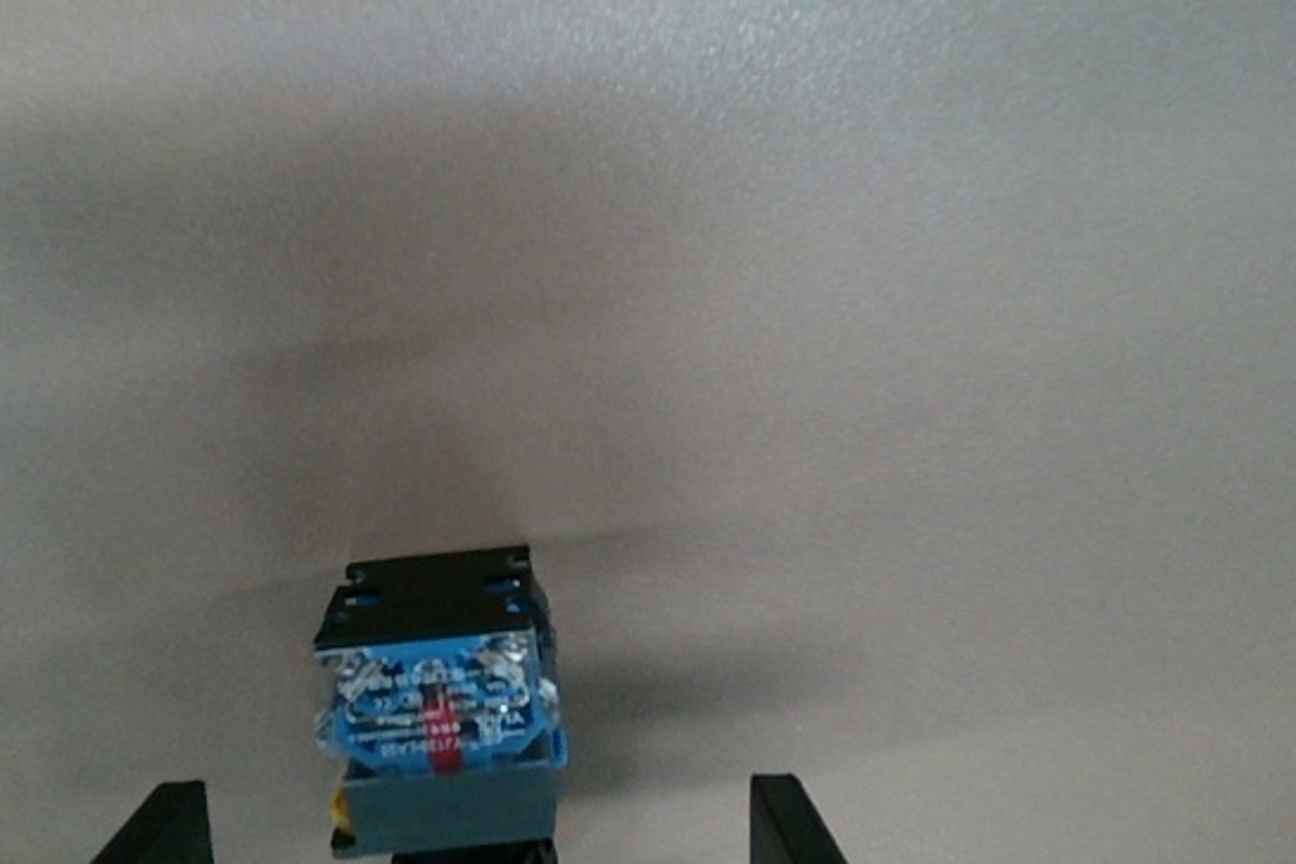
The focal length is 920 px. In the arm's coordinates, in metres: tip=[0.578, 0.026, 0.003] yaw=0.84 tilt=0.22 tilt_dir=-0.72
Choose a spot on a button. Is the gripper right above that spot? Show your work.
Button: pixel (452, 801)
Going straight down, the gripper lands at: (481, 793)
Offset right in the picture ≈ -0.003 m
Offset up in the picture ≈ 0.018 m
Picture right, in the arm's axes = (cos(yaw), sin(yaw)) = (cos(0.84), sin(0.84)) = (0.667, 0.745)
Picture up, in the arm's axes = (-sin(yaw), cos(yaw)) = (-0.745, 0.667)
Move = offset right * picture right + offset up * picture up = -0.003 * (0.667, 0.745) + 0.018 * (-0.745, 0.667) = (-0.015, 0.010) m
Target = tip + move = (0.578, 0.026) + (-0.015, 0.010) = (0.563, 0.036) m
Length of the move = sqrt((-0.015)^2 + 0.010^2) = 0.018 m
Lined up (within 0.02 m)? 0.018 < 0.02, so yes
